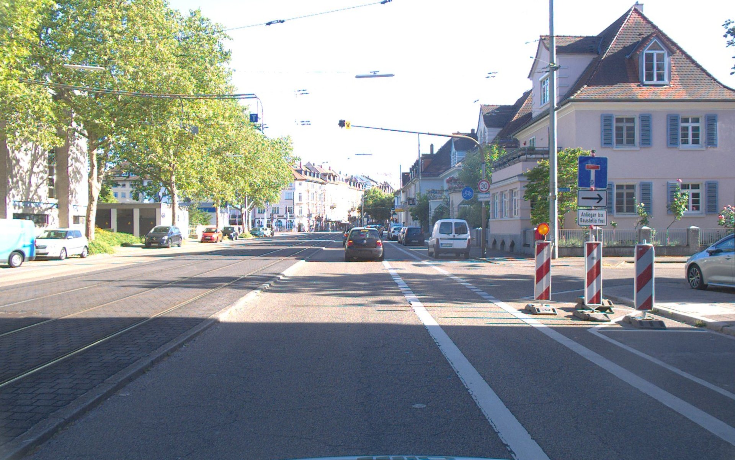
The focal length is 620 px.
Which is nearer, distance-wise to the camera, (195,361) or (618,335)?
(195,361)

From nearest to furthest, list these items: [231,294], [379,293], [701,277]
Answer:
1. [231,294]
2. [379,293]
3. [701,277]

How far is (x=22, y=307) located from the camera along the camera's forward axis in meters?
10.7

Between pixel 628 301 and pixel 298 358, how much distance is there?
28.0ft

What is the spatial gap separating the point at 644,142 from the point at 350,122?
46.7ft

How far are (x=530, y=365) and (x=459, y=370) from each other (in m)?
0.90

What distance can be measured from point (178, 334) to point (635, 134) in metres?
27.0

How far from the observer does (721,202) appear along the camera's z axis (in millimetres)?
29804

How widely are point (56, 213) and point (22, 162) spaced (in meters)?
5.18

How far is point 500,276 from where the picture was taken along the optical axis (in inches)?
730

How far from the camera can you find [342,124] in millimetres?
27020

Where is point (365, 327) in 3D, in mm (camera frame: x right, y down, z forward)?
(-121, 1452, 9357)

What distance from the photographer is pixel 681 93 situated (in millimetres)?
29694

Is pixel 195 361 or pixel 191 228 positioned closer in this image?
pixel 195 361

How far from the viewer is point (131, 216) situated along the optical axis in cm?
6190

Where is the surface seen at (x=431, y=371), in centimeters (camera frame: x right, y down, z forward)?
(62, 148, 661)

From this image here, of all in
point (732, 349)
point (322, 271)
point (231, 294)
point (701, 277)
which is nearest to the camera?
point (732, 349)

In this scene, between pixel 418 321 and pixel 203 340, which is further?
pixel 418 321

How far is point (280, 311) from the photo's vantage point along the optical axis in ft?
36.3

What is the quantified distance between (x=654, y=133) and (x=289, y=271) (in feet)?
65.0

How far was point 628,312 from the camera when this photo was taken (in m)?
11.0

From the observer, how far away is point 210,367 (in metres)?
6.73

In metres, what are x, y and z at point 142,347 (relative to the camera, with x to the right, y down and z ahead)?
(-2.74, 1.36, 7.33)
